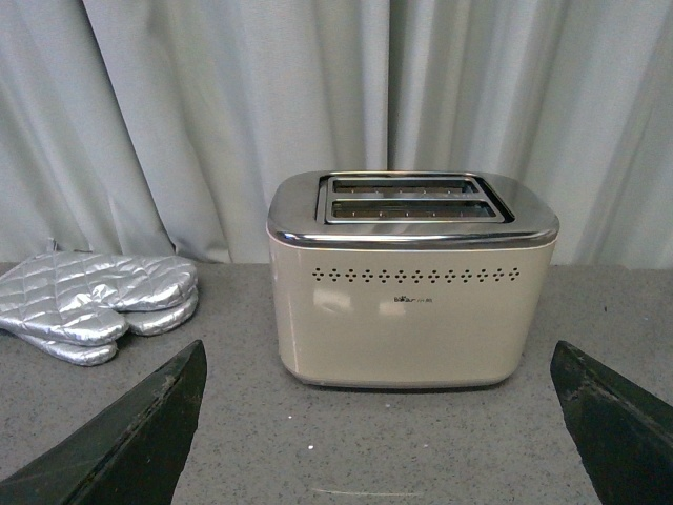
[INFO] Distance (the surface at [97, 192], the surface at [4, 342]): 22.0 cm.
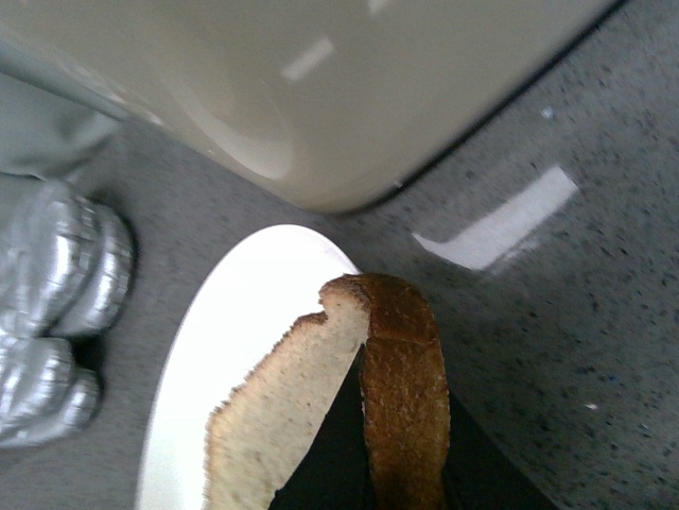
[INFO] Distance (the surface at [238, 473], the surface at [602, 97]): 20.2 cm.
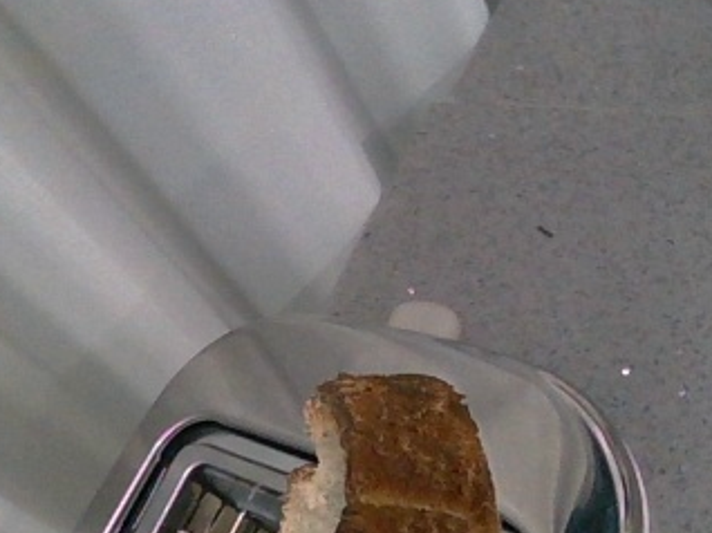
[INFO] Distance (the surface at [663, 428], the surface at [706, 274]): 8.1 cm.
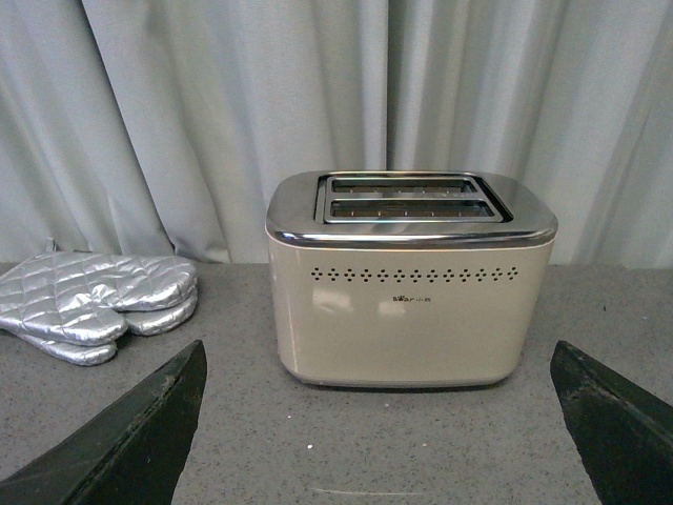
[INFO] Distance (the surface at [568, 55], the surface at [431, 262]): 37.8 cm.
